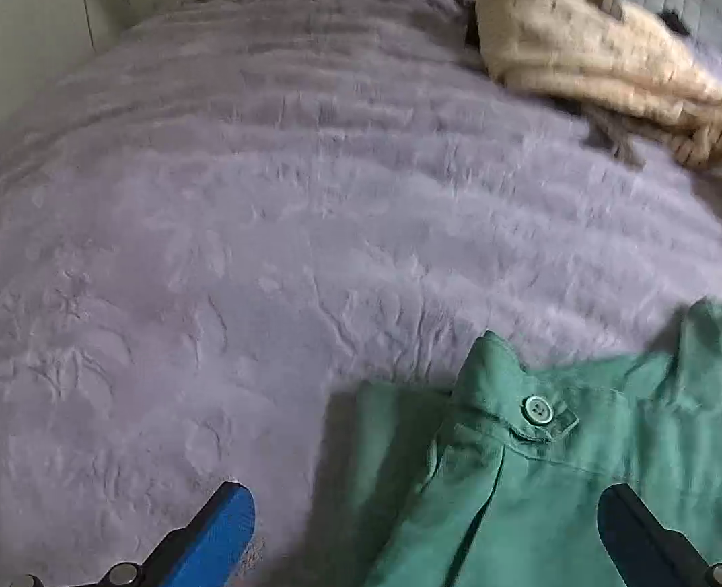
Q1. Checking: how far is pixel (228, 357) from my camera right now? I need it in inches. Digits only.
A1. 8.3

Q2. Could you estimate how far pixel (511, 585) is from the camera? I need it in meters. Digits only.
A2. 0.135

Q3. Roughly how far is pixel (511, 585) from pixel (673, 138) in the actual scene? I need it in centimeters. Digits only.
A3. 60.5

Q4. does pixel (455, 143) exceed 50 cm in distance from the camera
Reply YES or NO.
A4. NO

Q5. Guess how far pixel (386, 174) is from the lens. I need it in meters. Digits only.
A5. 0.323

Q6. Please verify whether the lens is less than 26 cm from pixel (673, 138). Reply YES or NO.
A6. NO

